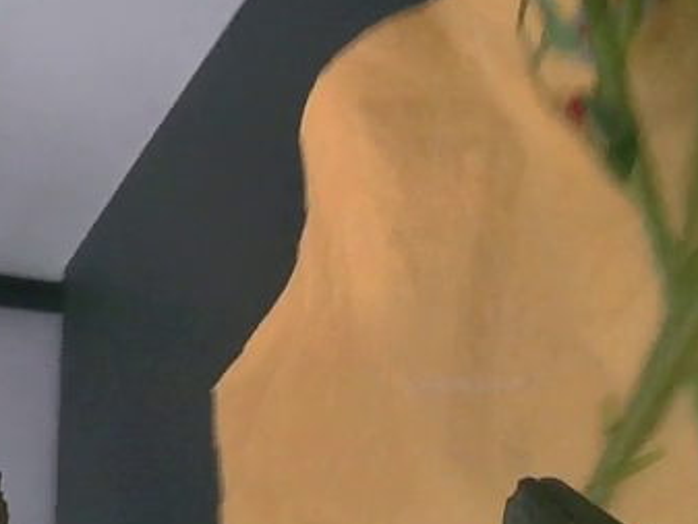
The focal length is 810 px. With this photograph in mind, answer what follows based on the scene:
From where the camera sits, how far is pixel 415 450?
26.3cm

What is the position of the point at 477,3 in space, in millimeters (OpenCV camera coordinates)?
(46, -95, 304)

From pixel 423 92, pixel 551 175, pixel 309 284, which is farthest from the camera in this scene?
pixel 309 284

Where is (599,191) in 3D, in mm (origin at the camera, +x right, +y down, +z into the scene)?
(71, -20, 245)

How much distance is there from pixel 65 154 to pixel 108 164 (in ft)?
0.125

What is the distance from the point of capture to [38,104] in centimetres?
57.8

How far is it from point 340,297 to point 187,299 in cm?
22.9

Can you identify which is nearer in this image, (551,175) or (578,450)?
(578,450)

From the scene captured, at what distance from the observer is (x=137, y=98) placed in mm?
588

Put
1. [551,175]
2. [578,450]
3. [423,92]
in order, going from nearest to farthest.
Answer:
[578,450]
[551,175]
[423,92]

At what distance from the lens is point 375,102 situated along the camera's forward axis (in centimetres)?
30.0

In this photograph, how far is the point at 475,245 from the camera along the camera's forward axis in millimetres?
269

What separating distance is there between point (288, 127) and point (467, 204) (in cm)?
17.5

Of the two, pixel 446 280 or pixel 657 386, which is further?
pixel 446 280

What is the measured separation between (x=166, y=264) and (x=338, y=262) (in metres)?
0.283

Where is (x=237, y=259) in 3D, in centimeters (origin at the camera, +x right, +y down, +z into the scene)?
(-6.4, -0.1, 46.0)

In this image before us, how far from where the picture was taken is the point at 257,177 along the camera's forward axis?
0.453 m

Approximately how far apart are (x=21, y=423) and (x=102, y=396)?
8.65 inches

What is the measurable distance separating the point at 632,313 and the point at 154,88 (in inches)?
17.21

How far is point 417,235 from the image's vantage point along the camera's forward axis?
0.277 m

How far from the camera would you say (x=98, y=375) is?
67.3 centimetres

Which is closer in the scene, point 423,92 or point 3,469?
point 423,92

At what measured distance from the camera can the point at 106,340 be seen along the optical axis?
26.29 inches
